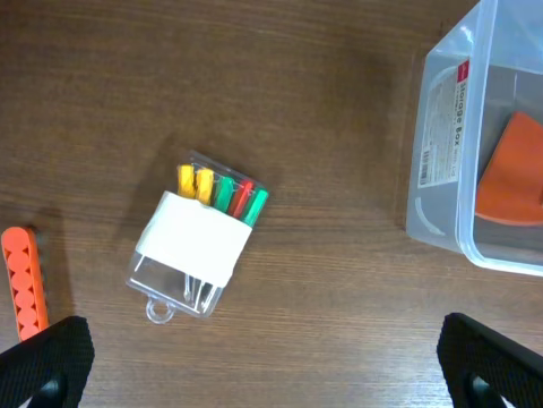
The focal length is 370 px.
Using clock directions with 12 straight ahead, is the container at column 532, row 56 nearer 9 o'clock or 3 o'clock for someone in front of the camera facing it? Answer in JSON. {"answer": "9 o'clock"}
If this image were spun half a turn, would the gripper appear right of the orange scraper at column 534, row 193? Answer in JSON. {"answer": "yes"}
